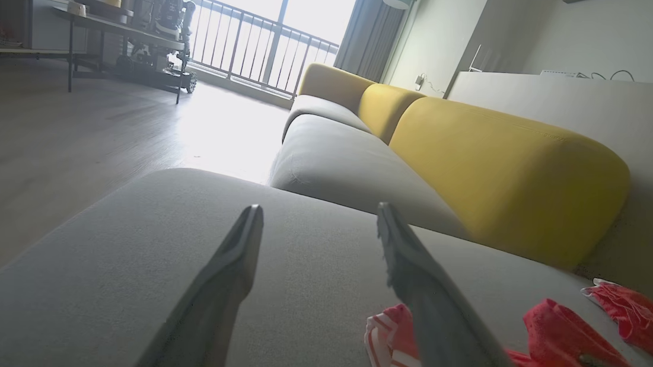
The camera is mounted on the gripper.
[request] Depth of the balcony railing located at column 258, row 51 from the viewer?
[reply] 339.3cm
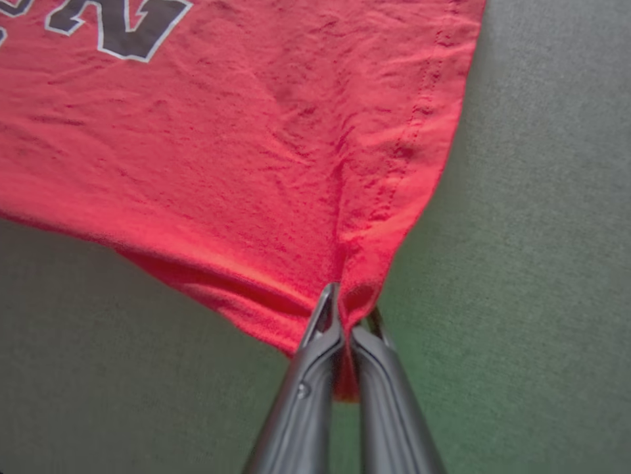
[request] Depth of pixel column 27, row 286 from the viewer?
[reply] 17.6cm
